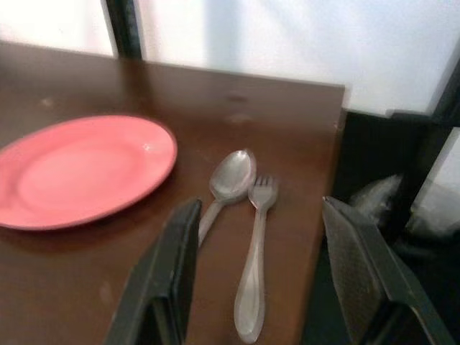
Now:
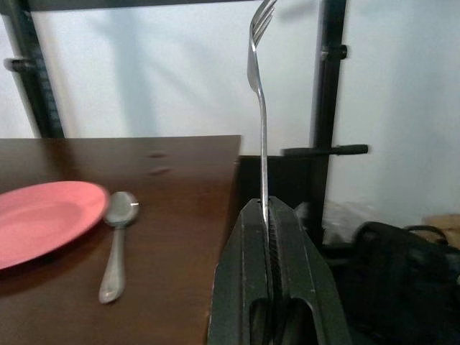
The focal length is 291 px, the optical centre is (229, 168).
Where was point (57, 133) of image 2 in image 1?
[134, 51]
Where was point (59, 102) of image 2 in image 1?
[139, 16]
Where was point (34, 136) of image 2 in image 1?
[112, 52]
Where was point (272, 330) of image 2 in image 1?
on the gripper
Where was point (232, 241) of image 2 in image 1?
on the gripper
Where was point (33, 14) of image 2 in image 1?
out of view
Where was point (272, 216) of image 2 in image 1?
on the gripper
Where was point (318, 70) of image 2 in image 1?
out of view
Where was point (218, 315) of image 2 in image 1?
on the gripper
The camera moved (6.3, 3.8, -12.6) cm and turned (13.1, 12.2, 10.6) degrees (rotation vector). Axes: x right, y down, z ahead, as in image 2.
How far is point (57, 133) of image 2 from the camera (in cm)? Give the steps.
Match in image 1: (134, 51)
Lens distortion: small
With the camera's turn undone = (134, 51) rotated by (-13.1, -12.2, -10.6) degrees = (52, 141)
Parallax in y = 141 - 133 = 8 px, too small to triangulate
Depth by eye ≈ 92.9 cm
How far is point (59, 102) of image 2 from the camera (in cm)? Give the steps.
Match in image 1: (139, 16)
Lens distortion: small
With the camera's turn undone = (139, 16) rotated by (-13.1, -12.2, -10.6) degrees = (55, 107)
Parallax in y = 107 - 102 = 5 px, too small to triangulate
Depth by eye ≈ 94.4 cm
